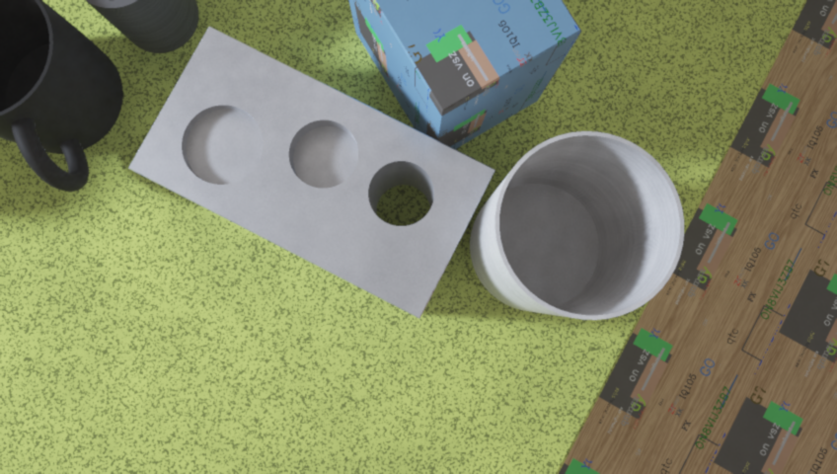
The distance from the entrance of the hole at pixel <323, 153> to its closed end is 1.1 centimetres.
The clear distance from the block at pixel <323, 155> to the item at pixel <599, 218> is 0.4 centimetres.
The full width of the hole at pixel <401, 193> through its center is 3.2 centimetres.
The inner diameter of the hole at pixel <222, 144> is 4.0 centimetres.
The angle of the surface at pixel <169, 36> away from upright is 0 deg.
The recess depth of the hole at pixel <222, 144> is 0.6 centimetres.
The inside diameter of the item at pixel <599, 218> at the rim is 7.3 centimetres.
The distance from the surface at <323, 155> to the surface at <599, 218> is 15.7 centimetres.
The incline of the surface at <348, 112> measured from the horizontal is 0 deg.
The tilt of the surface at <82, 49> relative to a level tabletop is 89 deg.
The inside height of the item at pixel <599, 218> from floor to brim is 10.5 centimetres.
